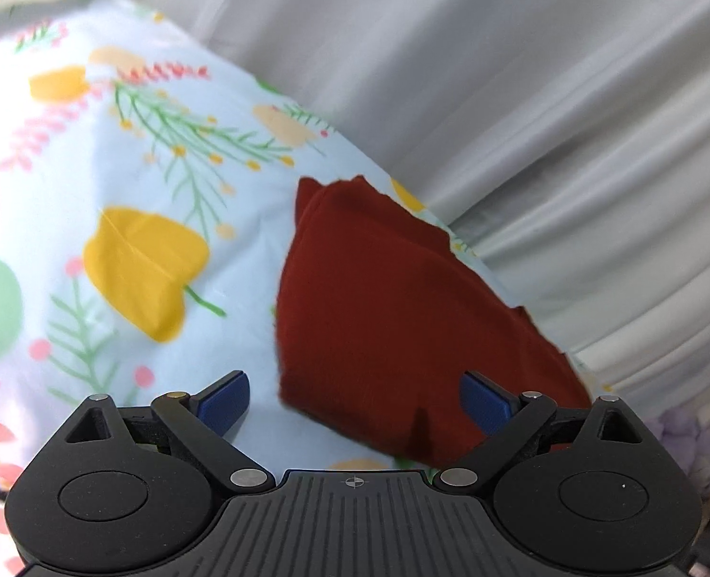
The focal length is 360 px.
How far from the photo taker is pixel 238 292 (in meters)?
0.19

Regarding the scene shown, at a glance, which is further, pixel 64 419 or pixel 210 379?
pixel 210 379

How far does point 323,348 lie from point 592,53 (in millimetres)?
440

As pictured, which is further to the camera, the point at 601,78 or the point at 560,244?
the point at 560,244

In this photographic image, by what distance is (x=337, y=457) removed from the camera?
16.9 centimetres

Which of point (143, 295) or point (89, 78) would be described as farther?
point (89, 78)

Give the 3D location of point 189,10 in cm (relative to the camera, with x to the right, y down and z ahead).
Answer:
(-20.6, -35.0, 30.9)

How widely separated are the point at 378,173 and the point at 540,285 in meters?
0.34

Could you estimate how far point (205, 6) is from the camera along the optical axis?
305 millimetres

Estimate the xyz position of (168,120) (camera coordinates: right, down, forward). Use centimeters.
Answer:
(-14.2, -12.8, 22.3)

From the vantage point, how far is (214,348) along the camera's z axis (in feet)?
0.53

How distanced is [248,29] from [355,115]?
17.7 cm

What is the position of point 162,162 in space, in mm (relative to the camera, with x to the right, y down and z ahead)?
(-126, -83, 199)

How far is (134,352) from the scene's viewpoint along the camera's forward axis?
13.0cm

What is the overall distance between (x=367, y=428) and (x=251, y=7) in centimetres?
44.6

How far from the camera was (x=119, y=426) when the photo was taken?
0.07 metres

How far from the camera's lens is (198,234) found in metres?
0.19

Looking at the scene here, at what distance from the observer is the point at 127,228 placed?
6.22 inches

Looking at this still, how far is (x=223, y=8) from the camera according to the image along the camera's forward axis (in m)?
0.31

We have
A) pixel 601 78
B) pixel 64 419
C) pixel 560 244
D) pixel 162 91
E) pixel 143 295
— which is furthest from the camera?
pixel 560 244

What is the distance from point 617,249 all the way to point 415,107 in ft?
1.27

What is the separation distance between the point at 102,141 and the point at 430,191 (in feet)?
1.23

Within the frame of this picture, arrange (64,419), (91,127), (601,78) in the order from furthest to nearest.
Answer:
(601,78), (91,127), (64,419)
